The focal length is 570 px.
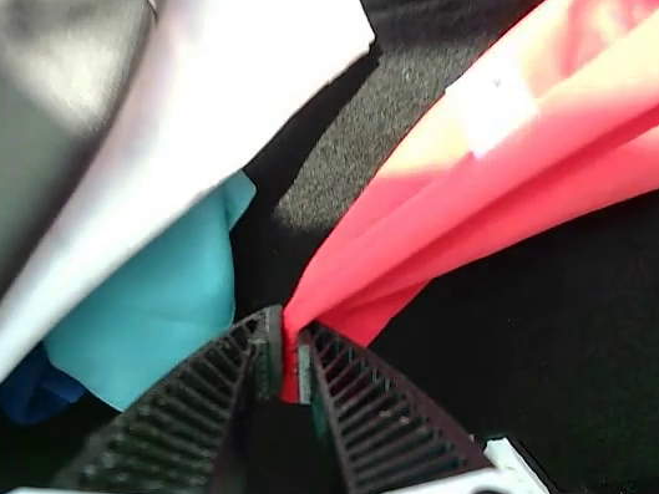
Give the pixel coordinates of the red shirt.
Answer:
(536, 133)

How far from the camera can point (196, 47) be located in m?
0.187

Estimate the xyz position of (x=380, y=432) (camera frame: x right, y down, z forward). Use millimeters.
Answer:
(8, 31, 94)

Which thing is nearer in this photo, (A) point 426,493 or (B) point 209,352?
(A) point 426,493

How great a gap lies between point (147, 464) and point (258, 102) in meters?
0.134

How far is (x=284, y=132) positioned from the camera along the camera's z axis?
21.7cm

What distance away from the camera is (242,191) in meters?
0.212

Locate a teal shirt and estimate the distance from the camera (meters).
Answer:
[156,312], 0.208 meters

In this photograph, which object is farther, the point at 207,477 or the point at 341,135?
the point at 341,135

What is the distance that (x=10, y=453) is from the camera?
283mm

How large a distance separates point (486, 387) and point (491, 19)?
0.160 metres

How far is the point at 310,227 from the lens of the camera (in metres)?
0.232

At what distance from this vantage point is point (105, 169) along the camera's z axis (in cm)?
18.2

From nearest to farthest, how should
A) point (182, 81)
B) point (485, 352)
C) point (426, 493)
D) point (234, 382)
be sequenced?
point (426, 493)
point (234, 382)
point (182, 81)
point (485, 352)

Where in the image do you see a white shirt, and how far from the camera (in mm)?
[201,121], 189 mm

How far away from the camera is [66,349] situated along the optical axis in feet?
0.705

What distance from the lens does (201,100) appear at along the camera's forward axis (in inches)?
7.43

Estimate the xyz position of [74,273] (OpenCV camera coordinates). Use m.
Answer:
(-0.084, 0.009, 0.188)

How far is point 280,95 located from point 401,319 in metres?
0.112

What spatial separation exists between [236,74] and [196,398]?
0.124 meters
